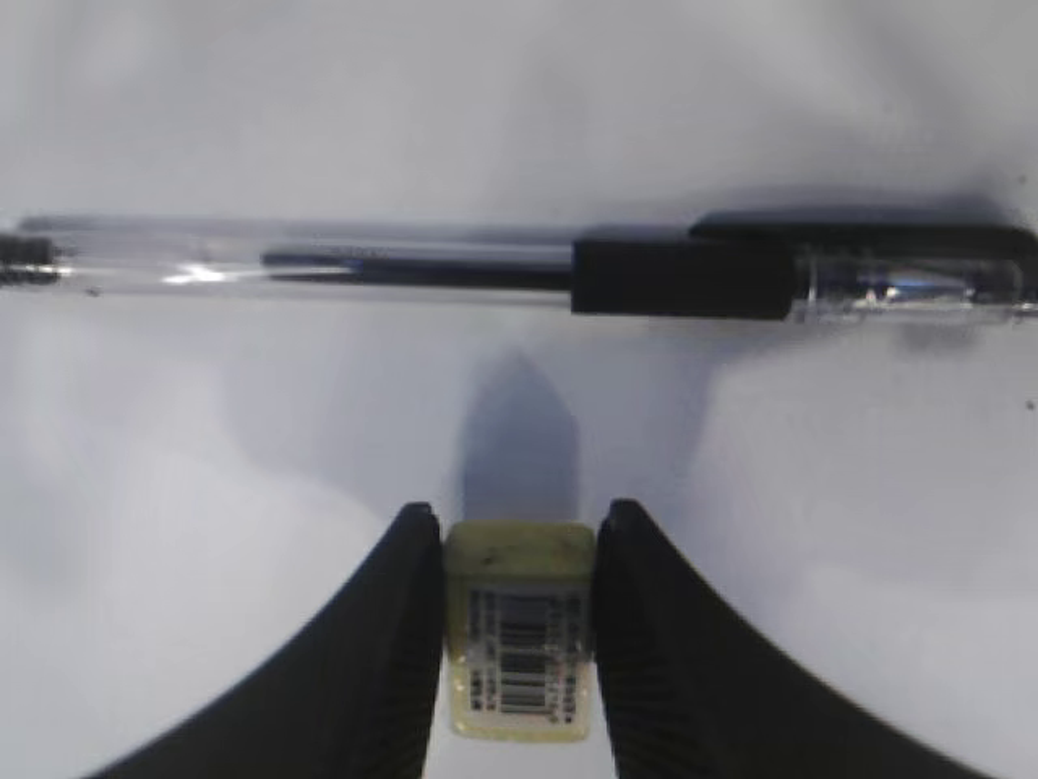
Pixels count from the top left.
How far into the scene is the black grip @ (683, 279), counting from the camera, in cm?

From the viewpoint of this photo, the black grip @ (683, 279) is 10.8 cm away.

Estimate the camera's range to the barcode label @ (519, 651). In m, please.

The range from the camera to the barcode label @ (519, 651) is 0.114 m.

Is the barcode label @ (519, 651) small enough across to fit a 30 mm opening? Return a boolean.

True

